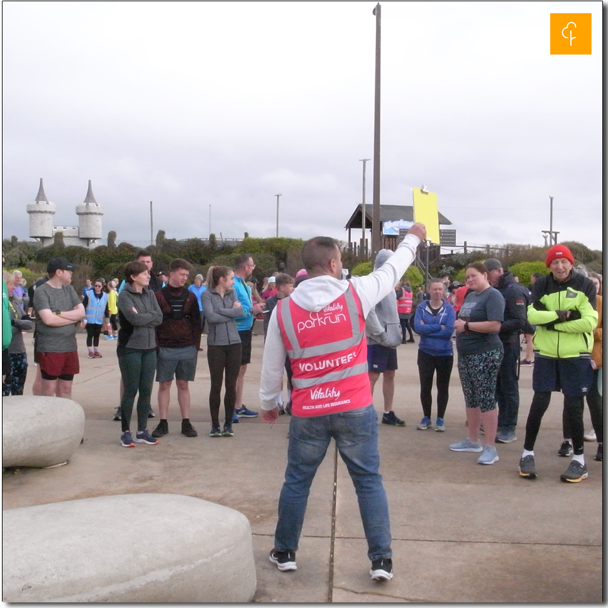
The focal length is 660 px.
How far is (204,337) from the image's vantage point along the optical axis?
19.5 m

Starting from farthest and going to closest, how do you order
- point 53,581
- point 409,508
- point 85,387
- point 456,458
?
point 85,387
point 456,458
point 409,508
point 53,581

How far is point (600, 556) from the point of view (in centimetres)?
396

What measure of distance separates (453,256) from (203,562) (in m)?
34.9

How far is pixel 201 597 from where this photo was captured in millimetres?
3048

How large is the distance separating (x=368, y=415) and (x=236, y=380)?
4008mm

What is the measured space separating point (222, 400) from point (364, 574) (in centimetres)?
558

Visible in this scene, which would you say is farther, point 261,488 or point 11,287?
point 11,287

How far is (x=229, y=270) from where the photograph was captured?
7.11 m

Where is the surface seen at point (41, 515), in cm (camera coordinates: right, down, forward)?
(-127, 102, 316)

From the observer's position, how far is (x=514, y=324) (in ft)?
20.9

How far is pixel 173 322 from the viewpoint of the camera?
691cm

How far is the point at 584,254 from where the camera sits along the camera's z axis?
27741mm

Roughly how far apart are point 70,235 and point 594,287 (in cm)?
5142

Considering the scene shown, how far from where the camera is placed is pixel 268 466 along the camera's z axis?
19.1 feet

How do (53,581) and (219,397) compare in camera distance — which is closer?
(53,581)

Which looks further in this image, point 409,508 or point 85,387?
point 85,387

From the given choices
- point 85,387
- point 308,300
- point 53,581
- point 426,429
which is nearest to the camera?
point 53,581

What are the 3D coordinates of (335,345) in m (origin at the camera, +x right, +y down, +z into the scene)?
(0.17, 0.22, 3.52)

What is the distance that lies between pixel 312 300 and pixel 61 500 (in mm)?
2746

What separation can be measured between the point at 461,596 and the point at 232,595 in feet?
3.97

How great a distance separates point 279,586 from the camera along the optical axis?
3560 millimetres

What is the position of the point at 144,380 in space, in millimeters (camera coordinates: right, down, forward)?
(-1595, 760, 6542)
